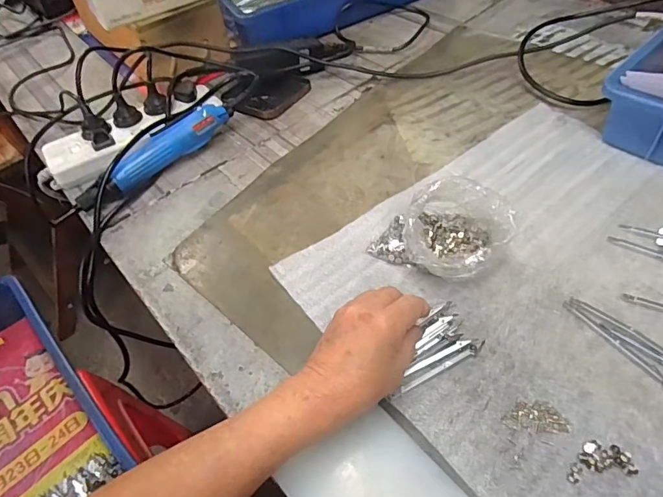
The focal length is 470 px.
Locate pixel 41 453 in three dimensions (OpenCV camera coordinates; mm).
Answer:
(-331, 235, 535)

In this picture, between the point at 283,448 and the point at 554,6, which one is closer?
the point at 283,448

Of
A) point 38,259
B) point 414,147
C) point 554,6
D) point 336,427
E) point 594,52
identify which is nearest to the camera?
point 336,427

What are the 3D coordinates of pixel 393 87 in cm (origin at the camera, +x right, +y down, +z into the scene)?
(8.5, -22.0, 64.0)

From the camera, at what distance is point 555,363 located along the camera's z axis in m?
0.38

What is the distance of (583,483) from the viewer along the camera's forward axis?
12.66 inches

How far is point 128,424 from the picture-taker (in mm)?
594

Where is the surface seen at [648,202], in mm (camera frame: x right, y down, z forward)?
(317, -47, 469)

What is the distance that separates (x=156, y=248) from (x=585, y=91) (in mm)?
549

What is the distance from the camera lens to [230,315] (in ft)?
1.44

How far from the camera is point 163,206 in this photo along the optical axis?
0.54 metres

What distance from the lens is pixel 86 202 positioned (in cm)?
53.6

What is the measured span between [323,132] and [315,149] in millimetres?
36

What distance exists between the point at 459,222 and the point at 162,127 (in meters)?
0.37

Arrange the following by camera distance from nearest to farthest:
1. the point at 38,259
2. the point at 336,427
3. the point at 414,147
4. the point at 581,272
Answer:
the point at 336,427 → the point at 581,272 → the point at 414,147 → the point at 38,259

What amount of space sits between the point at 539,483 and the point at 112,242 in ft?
1.51

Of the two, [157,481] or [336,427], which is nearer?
[157,481]

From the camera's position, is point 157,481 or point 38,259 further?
point 38,259

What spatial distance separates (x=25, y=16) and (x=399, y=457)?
1.03m

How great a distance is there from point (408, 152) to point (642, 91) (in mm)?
240

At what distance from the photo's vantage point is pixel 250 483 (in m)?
0.29

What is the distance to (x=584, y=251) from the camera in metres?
0.44

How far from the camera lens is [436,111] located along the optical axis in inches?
23.65
